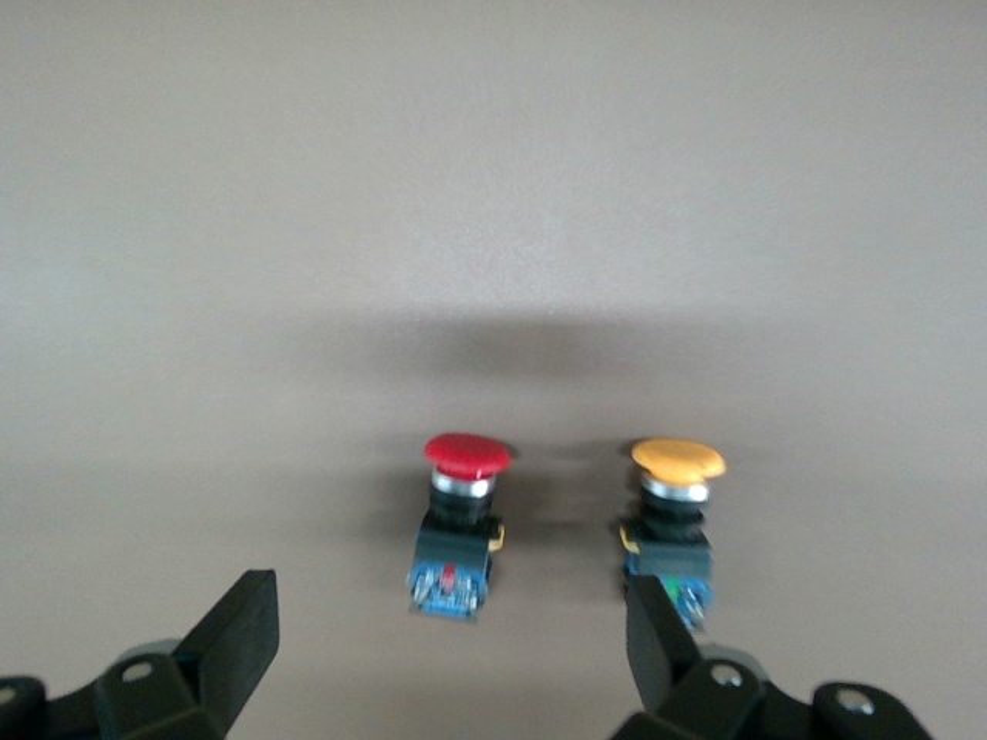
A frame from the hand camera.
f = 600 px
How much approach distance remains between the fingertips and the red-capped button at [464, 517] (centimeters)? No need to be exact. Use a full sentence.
Along the gripper's pointing direction, the red-capped button at [464, 517] lies ahead of the fingertips by 10 cm.
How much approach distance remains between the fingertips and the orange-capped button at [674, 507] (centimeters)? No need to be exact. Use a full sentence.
Along the gripper's pointing direction, the orange-capped button at [674, 507] lies ahead of the fingertips by 9 cm.
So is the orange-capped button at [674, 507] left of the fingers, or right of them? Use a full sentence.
To center on the orange-capped button at [674, 507], the arm must translate right.
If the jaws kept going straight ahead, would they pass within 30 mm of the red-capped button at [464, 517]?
Yes
